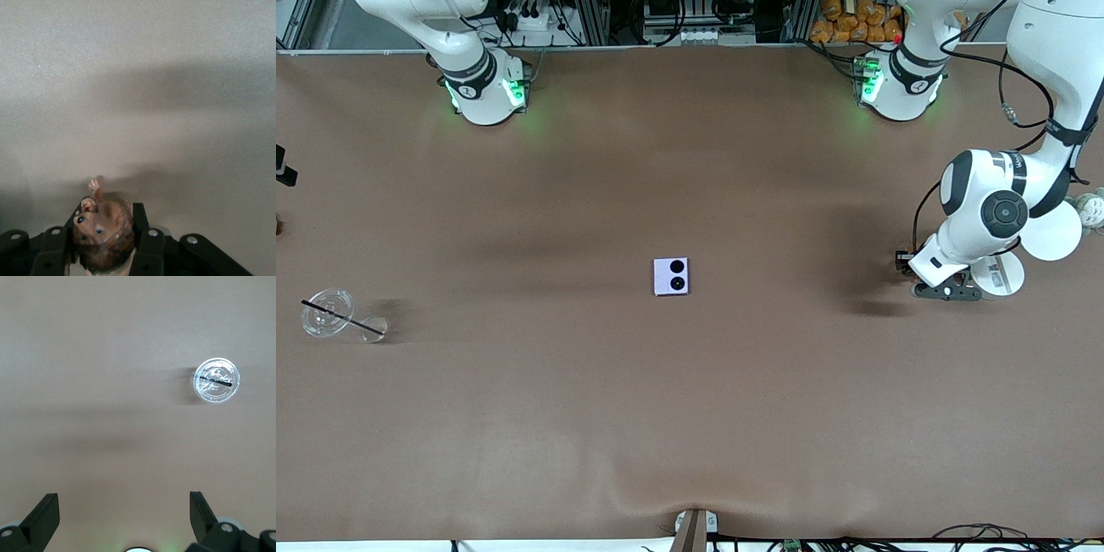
How far away does the lion statue at pixel 102,227 sit from the point where this was shot (cm)?
Answer: 10.7
What depth does the camera see the surface at 3,115 at (cm)?
Answer: 15.9
Looking at this photo, what's the depth of the surface at 188,180 (cm)?
Answer: 17.7
